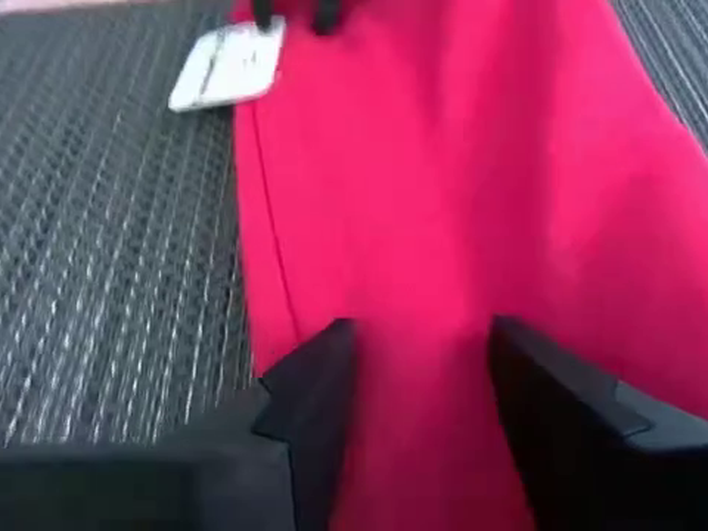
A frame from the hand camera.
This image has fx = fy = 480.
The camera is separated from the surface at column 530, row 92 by 0.14 m.
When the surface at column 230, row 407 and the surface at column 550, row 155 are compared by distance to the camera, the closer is the surface at column 230, row 407.
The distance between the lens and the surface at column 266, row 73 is 0.17 m.
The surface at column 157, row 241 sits 0.14 m from the camera.
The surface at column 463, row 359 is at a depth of 0.11 m.
